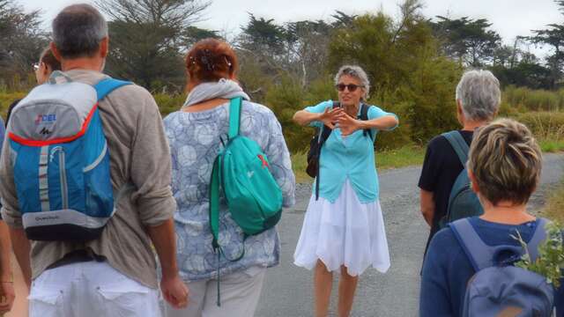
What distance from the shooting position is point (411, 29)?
2861 centimetres

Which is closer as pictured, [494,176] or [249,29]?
[494,176]

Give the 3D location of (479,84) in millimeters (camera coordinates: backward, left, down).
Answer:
(-3846, -986, -367)

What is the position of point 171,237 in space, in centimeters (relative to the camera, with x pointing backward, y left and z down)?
(-296, 42, 30)

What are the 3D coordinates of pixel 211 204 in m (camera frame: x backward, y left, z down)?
(-3.46, 0.32, 0.21)

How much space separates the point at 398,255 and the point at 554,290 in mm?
6042

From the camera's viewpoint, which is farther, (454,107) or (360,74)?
(454,107)

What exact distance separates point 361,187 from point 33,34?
30.1 m

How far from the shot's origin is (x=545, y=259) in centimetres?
225

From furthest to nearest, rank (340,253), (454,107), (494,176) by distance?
(454,107), (340,253), (494,176)

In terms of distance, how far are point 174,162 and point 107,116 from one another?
2.84 feet

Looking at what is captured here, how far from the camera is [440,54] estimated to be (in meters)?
29.8

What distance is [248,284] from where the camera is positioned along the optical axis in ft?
11.8

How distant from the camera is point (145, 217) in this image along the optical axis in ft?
9.39

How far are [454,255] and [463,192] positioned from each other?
130cm

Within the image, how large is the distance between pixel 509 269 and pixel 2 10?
90.9 ft

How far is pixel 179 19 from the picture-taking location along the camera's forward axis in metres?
38.0

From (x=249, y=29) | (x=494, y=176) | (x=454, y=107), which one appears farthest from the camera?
(x=249, y=29)

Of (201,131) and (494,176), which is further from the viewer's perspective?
(201,131)

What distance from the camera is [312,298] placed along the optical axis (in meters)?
6.57

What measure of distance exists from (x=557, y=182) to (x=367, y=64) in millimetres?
14192

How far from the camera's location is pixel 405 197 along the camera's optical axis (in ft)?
43.8

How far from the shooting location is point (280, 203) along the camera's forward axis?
3504 millimetres
